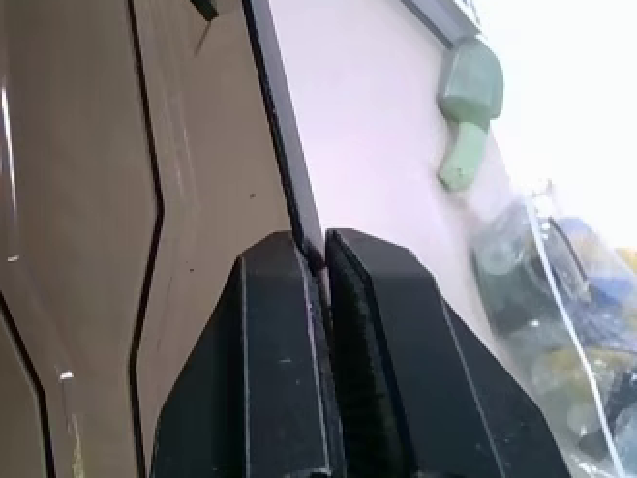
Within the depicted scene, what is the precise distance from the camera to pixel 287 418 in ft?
0.21

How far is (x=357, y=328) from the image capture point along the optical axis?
0.250ft

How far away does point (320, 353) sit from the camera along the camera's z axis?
72 mm

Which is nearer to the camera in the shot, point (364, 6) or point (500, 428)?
point (500, 428)

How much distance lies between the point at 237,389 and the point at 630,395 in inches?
17.75

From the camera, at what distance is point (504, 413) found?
6.9 centimetres

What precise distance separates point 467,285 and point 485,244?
3.2cm

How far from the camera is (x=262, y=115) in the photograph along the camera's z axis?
11.0 centimetres

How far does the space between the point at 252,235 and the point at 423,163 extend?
15.87 inches

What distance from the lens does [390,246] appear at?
0.09 meters

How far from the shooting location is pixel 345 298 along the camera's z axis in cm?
8.1

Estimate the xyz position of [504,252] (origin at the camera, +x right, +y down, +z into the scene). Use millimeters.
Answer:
(110, 8, 482)

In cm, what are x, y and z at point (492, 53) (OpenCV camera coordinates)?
(14.2, -15.3, 65.2)

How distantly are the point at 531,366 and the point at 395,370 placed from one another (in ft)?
1.40

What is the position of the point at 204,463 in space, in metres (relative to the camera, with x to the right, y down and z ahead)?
(-0.009, 0.018, 0.062)

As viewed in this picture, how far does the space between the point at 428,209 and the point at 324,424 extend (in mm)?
417

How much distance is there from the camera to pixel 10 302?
137mm

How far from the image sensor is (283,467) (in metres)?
0.06

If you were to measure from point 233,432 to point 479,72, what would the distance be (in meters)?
0.59
